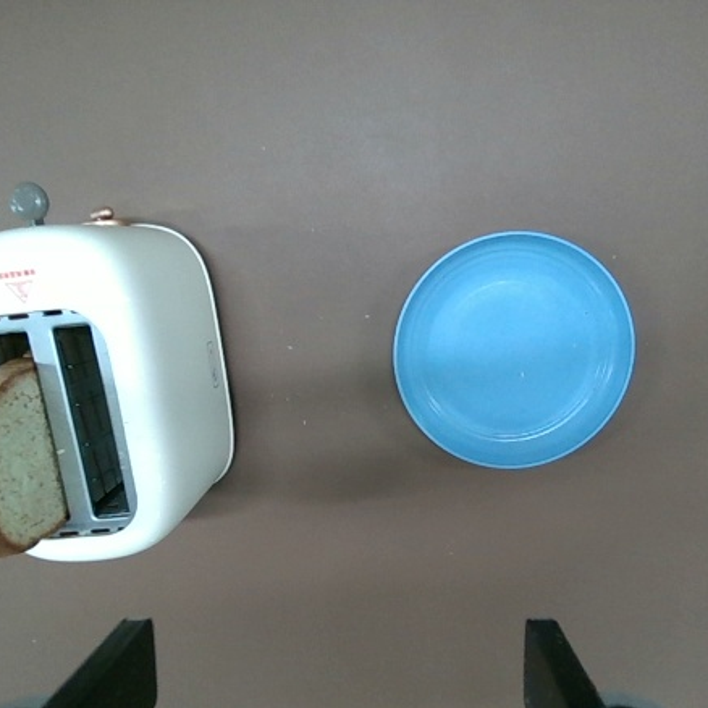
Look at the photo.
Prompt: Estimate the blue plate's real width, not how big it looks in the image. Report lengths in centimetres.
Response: Roughly 19.7cm.

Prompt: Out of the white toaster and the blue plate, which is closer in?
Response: The white toaster.

